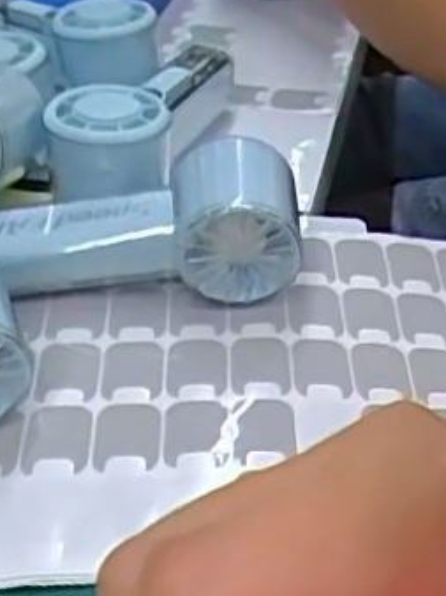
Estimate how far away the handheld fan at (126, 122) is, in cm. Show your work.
Edges: (46, 160), (230, 91)
Real size ≈ 10.6 cm
Size in pixels = √((230 - 46)² + (160 - 91)²) = 197 px
Focal length ≈ 980 px
Distance = focal length × real size / size in pixels = 980 × 10.6 / 197 = 52.7 cm
